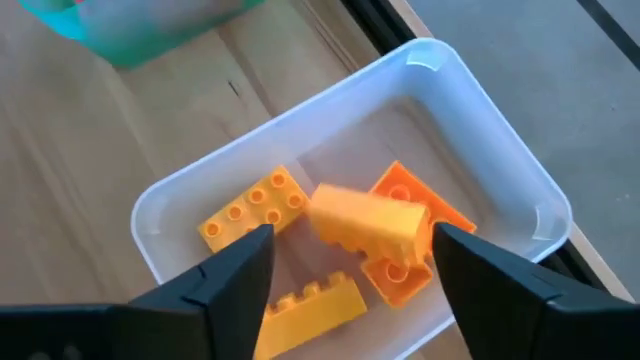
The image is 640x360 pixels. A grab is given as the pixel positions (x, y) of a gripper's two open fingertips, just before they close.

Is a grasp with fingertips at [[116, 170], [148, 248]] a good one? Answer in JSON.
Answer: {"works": false, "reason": "finger_hits_object"}

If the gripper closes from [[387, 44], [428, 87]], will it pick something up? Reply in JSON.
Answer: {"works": false, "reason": "finger_hits_object"}

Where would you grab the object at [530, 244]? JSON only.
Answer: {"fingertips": [[309, 84], [342, 146]]}

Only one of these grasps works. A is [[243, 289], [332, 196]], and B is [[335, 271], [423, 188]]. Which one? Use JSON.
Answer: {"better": "B", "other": "finger_hits_object"}

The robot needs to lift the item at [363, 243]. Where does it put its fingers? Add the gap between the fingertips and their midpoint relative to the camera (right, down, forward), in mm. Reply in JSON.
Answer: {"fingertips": [[342, 267], [414, 190]], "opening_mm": 62, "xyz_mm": [31, 27, 188]}

